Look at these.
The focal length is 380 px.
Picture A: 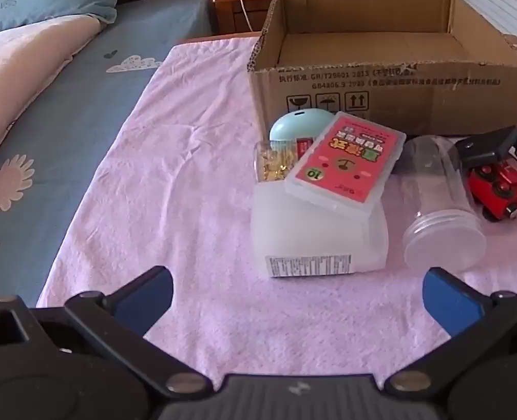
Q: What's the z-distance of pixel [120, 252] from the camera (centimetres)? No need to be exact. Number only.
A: 29
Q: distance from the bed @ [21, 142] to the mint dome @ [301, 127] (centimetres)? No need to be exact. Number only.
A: 54
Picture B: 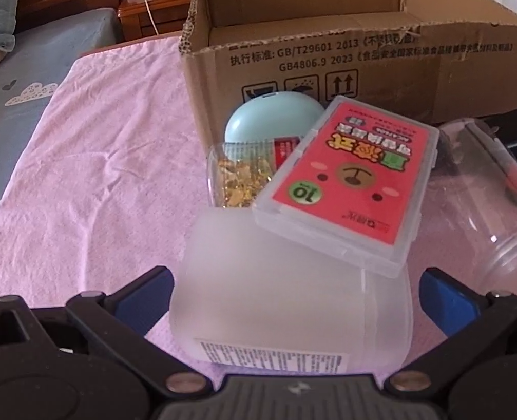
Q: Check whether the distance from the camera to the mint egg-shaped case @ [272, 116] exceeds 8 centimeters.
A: yes
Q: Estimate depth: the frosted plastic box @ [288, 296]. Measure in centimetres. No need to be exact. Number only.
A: 12
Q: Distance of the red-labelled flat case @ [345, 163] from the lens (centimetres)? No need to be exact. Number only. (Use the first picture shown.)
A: 24
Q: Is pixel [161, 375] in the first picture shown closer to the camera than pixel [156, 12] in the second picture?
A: yes
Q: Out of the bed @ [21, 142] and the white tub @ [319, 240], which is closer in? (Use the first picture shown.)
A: white tub
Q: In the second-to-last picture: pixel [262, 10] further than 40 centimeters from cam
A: yes
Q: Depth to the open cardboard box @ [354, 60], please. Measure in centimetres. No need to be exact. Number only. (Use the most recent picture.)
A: 20
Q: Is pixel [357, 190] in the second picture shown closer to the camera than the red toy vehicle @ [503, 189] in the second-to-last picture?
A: yes
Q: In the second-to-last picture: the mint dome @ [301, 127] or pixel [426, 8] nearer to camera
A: mint dome @ [301, 127]
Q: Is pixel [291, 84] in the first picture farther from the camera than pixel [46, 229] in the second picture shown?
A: yes
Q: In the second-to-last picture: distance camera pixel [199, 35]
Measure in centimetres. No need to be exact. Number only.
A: 89
